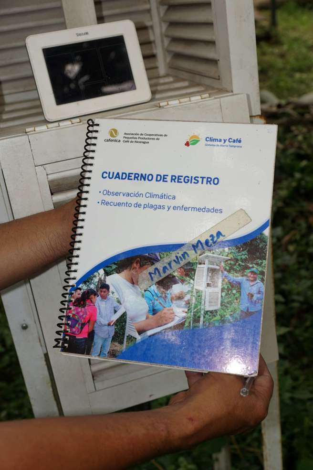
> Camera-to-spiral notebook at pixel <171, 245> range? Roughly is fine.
Approximately 81 centimeters
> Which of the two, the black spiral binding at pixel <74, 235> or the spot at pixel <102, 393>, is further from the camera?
The spot at pixel <102, 393>
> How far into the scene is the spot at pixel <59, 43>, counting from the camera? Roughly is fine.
Approximately 92 centimeters
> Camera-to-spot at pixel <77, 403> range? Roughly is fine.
Approximately 98 centimeters
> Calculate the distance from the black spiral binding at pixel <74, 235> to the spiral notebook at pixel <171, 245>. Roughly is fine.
Approximately 11 centimeters
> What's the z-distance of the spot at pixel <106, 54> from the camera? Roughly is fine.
Approximately 93 centimeters
